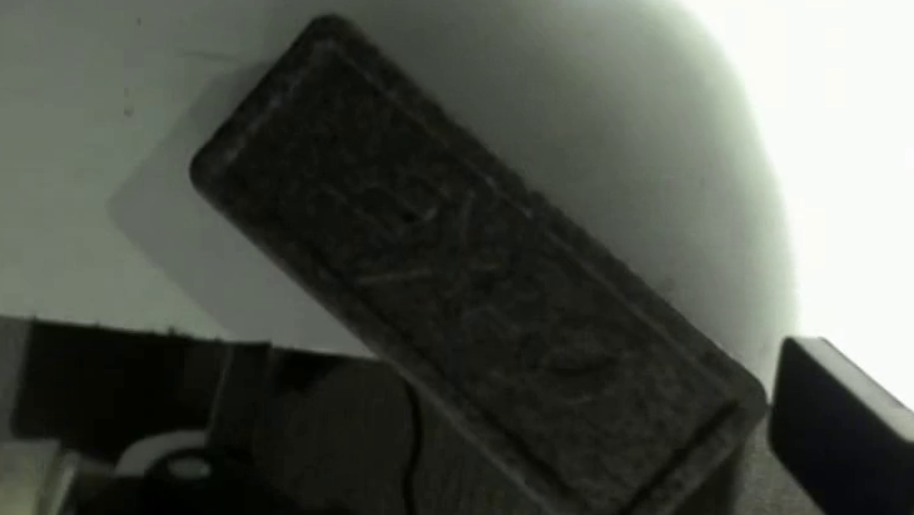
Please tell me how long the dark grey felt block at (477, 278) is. About 12.0 centimeters.
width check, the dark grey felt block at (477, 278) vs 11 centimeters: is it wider No.
